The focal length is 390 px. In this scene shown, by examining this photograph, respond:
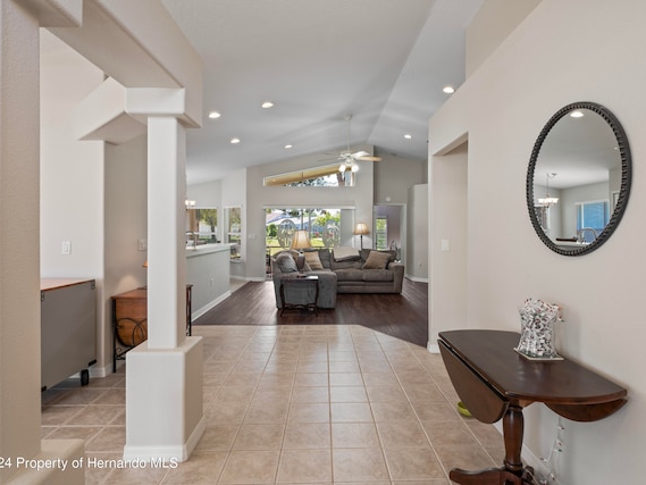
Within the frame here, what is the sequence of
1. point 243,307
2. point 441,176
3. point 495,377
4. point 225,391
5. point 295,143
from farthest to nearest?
point 295,143, point 243,307, point 441,176, point 225,391, point 495,377

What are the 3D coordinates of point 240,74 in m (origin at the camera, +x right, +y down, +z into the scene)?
(-0.86, -1.74, 4.06)

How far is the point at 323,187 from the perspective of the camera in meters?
9.98

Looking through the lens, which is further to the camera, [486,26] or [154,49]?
[486,26]

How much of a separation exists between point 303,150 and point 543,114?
24.6 feet

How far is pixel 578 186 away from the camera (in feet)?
5.58

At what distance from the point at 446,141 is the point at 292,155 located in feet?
20.4

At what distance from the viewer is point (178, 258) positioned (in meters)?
2.27

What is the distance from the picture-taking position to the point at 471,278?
2.89m

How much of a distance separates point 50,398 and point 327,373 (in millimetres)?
2197

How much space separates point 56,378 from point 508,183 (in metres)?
3.47

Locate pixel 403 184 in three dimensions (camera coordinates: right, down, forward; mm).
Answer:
(2164, -1551, 10356)

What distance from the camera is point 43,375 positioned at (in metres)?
2.86

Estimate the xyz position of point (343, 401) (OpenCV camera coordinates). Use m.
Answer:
(0.16, 1.20, 2.94)

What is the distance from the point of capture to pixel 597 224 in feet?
5.08

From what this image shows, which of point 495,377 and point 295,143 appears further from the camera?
point 295,143

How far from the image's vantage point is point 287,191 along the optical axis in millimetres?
9865

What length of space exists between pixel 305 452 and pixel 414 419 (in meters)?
0.82

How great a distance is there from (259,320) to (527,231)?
424cm

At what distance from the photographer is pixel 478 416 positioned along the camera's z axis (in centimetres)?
163

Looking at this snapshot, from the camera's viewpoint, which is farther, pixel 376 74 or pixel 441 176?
pixel 376 74

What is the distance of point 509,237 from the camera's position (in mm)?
2317

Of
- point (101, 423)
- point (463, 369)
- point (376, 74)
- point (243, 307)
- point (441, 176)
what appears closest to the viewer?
point (463, 369)
